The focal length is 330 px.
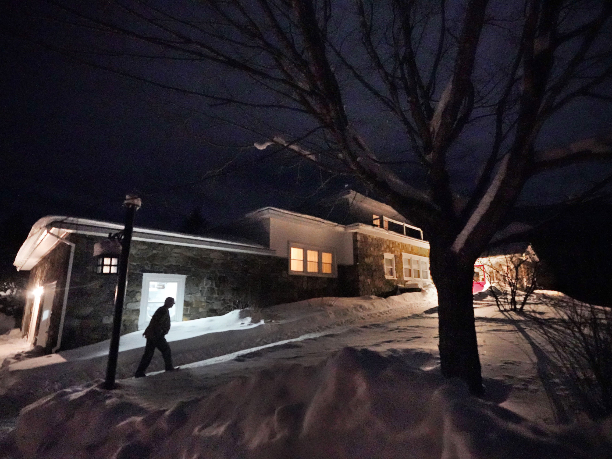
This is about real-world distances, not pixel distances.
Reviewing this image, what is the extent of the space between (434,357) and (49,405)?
213 inches

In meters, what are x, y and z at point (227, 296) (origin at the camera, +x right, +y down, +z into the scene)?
(-2.86, 2.46, 12.17)

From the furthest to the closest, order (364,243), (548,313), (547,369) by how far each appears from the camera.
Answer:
(364,243) > (548,313) > (547,369)

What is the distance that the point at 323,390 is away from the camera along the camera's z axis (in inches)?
110

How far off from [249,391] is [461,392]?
6.57ft

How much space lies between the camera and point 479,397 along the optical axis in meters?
3.34

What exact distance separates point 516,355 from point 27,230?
36602 mm

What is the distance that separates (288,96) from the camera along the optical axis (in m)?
4.51

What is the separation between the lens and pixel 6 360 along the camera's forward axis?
10.0m

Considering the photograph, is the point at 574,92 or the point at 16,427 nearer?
the point at 574,92

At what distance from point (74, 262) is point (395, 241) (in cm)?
1496

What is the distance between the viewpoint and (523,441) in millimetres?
1887

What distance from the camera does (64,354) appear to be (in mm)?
8541

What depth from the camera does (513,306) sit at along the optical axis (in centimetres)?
1010

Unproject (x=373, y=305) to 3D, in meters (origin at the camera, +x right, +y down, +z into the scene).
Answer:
(2.87, 3.18, 13.74)

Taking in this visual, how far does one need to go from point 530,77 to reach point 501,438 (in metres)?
3.07

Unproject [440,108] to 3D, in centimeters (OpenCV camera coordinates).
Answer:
(173, -155, 414)

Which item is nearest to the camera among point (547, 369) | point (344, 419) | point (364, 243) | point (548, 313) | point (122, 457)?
point (344, 419)

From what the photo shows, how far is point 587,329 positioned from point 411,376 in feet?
13.1

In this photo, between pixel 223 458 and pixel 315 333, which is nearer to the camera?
pixel 223 458

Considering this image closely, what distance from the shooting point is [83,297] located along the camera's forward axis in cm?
938

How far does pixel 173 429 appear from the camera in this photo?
3.29 metres

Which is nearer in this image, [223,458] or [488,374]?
[223,458]
